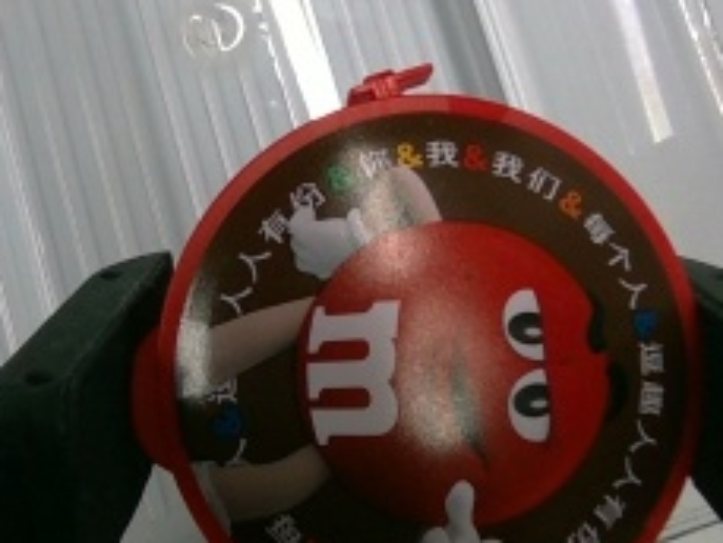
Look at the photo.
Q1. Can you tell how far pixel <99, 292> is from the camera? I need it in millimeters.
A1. 84 millimetres

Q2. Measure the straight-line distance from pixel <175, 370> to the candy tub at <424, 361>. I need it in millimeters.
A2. 27 millimetres

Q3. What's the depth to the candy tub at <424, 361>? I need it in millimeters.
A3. 76 millimetres

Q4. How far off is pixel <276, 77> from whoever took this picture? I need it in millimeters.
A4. 183 millimetres

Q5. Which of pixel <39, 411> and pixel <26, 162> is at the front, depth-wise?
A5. pixel <39, 411>

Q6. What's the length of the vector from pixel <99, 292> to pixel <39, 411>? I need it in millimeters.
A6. 23 millimetres

